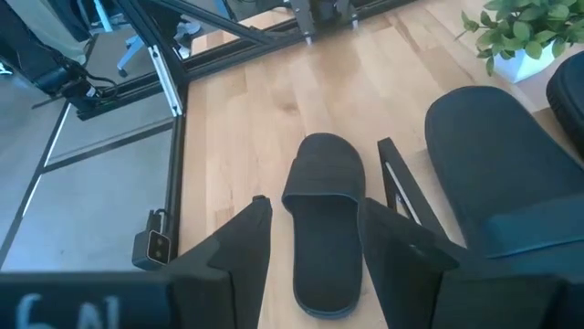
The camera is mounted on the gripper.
fingertips → the loose slide at (321, 219):
28 cm.
